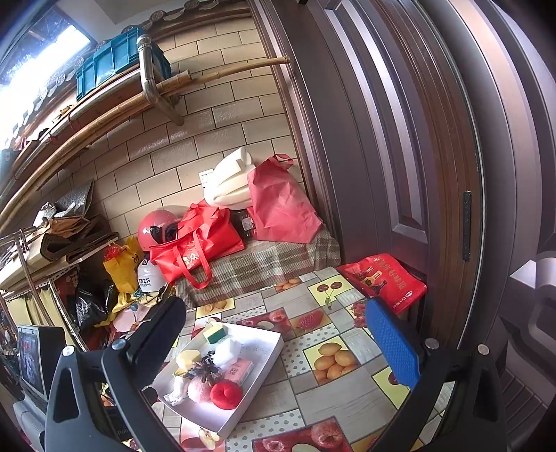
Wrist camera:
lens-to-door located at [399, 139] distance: 56.7 centimetres
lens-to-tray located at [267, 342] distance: 51.8 centimetres
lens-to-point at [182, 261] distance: 81.4 centimetres
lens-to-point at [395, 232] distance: 76.0 centimetres
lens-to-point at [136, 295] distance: 93.1 centimetres
